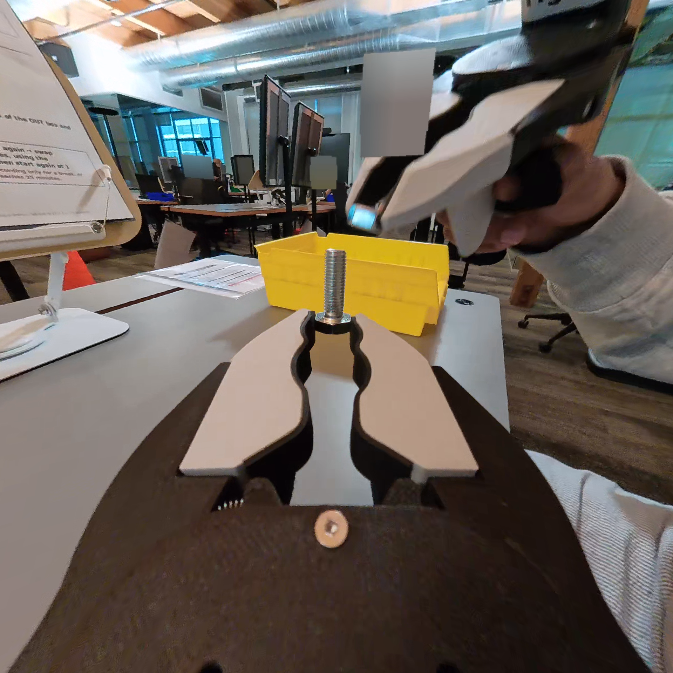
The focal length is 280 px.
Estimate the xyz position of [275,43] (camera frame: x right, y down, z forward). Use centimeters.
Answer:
(-92.9, -444.9, 428.9)

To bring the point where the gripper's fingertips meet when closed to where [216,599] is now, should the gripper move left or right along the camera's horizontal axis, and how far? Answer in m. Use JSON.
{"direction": "left", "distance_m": 0.016}

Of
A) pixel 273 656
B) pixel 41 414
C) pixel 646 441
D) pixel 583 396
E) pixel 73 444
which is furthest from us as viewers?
pixel 583 396

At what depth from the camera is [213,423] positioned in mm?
74

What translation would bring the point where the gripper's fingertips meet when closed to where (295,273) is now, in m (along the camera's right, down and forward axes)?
(-0.062, -0.088, 0.294)

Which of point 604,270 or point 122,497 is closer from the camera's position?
point 122,497

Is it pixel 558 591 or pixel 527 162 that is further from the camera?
pixel 527 162

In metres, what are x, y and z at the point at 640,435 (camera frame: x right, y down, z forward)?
(1.331, 0.434, 1.237)

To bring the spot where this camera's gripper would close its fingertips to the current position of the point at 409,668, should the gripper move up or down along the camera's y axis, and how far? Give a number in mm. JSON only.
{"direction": "down", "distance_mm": 52}

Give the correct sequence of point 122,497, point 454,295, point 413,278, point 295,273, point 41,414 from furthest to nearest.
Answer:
point 454,295 > point 295,273 > point 413,278 > point 41,414 > point 122,497

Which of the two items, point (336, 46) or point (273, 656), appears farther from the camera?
point (336, 46)

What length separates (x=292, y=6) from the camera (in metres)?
3.848

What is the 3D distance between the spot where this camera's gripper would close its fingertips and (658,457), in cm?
170.6

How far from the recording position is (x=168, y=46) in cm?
478.4

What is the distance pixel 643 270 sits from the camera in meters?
0.197

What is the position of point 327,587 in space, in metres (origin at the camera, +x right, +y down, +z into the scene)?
(-0.001, 0.039, 0.043)

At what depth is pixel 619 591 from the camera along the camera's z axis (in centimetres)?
21.4

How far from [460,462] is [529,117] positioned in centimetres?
13.0

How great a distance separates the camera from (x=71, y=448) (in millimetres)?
224

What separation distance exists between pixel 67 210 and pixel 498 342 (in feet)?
1.841

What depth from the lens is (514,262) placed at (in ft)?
12.443

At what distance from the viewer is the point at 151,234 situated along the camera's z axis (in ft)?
15.286

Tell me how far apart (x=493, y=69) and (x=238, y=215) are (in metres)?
2.586

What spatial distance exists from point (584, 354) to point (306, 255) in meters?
2.222

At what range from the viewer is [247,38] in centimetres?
425.2

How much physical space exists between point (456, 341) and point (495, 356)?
0.179 ft

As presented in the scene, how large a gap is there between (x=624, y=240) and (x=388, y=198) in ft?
0.612
